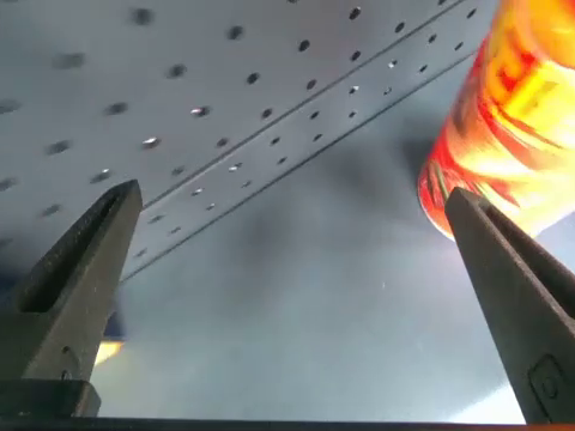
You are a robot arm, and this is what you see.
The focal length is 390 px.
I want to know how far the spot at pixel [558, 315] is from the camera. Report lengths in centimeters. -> 8.0cm.
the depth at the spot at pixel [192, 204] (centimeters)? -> 20.4cm.
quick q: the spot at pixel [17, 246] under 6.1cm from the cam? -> No.
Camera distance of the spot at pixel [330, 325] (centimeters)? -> 20.5cm.
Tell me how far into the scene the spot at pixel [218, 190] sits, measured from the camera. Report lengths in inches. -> 8.2in.
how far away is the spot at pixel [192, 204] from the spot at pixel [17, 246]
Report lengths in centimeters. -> 8.2cm.
